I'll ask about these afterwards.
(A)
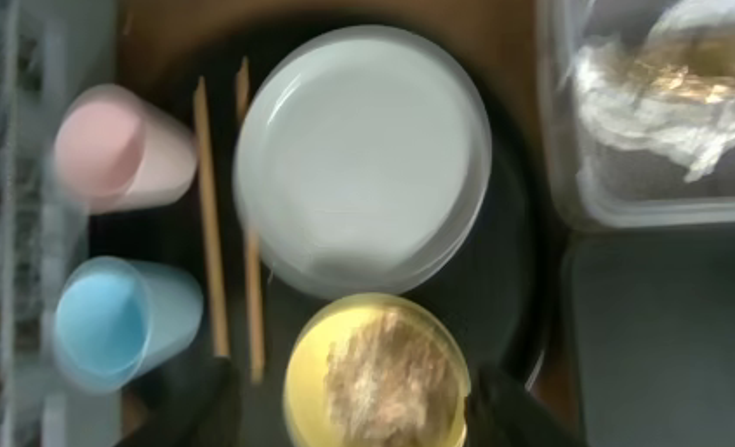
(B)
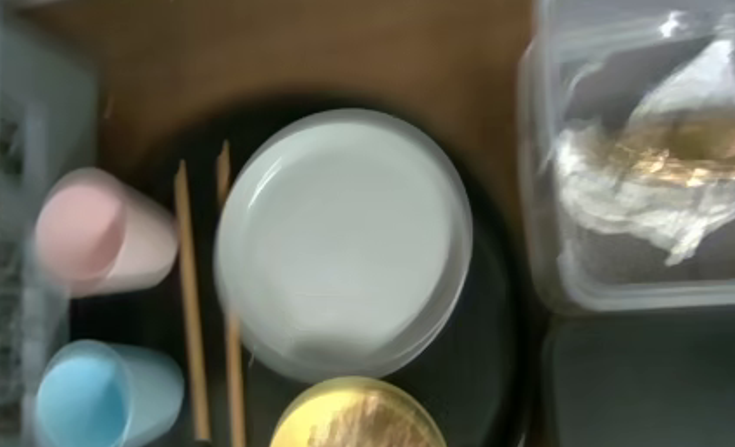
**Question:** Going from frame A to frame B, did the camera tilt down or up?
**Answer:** up

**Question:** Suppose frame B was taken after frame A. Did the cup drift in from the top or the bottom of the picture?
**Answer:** the top

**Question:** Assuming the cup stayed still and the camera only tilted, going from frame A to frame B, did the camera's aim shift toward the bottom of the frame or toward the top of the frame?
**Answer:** toward the top of the frame

